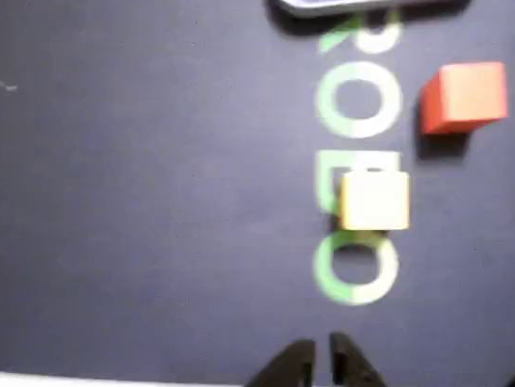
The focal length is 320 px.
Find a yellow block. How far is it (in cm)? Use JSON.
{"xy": [375, 197], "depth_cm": 14.8}
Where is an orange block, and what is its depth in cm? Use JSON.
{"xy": [464, 99], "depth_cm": 14.4}
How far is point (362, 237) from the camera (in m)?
0.17
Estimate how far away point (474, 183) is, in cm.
17.0
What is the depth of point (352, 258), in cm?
17.2
